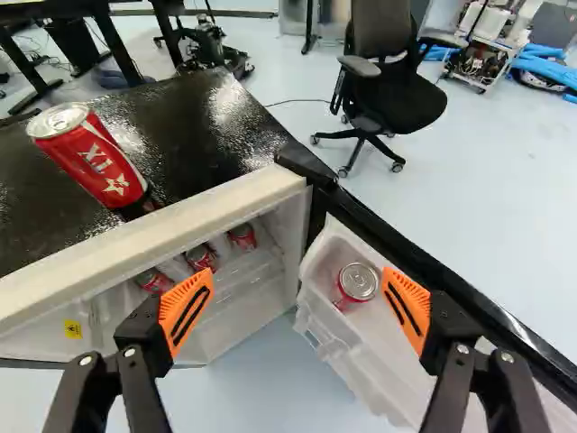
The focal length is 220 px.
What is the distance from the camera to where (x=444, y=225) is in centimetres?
123.6

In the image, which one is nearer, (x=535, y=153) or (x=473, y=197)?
(x=473, y=197)

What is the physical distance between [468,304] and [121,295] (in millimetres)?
634

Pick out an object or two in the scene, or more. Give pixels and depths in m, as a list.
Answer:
- dark office chair (397, 95): 1.109 m

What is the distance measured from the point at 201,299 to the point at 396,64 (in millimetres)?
1622

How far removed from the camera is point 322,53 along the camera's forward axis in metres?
2.519

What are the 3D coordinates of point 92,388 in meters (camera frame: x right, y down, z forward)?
(-0.091, 0.071, 0.092)

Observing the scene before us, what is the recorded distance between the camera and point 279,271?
75.0cm

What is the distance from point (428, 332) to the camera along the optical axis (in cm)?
11.6

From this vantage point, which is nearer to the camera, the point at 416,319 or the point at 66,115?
the point at 416,319

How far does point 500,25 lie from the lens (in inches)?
66.51

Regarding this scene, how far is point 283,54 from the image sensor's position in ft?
8.092

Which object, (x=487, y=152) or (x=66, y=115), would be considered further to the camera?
(x=487, y=152)

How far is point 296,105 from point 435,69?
1697 mm

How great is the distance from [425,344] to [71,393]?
6.65 inches

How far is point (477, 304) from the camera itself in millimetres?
214

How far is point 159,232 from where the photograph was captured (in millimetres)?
242

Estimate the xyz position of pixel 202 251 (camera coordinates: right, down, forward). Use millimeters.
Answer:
(-240, 60, 545)
